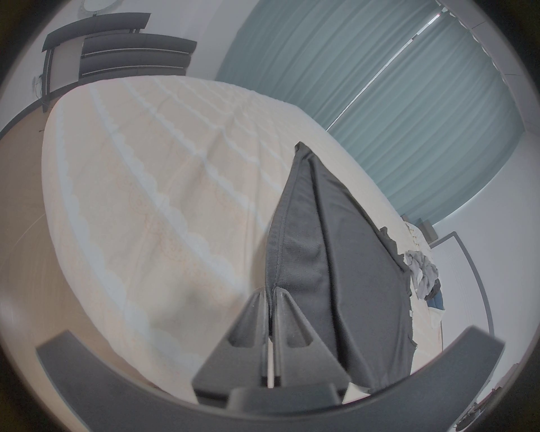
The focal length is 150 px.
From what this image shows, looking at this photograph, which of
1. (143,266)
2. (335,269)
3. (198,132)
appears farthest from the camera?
(198,132)

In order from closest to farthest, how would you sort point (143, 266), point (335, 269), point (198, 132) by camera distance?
point (143, 266) < point (335, 269) < point (198, 132)

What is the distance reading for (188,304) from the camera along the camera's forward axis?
0.089m

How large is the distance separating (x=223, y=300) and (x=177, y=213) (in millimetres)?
87

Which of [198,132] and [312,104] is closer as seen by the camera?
[198,132]

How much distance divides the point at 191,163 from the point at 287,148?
23.9 cm

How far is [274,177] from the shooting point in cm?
23.0

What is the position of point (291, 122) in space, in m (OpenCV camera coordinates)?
(0.094, -0.390, 0.538)

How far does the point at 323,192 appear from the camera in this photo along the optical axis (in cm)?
27.6

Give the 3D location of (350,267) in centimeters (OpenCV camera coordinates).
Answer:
(13.2, 8.4, 20.9)

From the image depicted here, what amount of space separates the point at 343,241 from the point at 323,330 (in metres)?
0.155

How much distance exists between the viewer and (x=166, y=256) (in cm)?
9.8

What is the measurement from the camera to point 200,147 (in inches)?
6.93

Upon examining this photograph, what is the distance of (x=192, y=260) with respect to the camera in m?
0.108

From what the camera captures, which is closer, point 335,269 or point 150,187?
point 150,187

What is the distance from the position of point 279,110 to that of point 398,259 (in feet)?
2.459

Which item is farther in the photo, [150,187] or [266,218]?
[266,218]

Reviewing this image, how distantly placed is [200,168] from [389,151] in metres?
1.690

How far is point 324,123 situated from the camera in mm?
1281

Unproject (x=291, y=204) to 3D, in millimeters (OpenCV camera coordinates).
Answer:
(33, -17, 209)

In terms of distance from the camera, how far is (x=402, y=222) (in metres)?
0.991

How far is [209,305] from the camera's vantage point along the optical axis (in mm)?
97

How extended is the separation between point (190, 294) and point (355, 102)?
5.628 feet
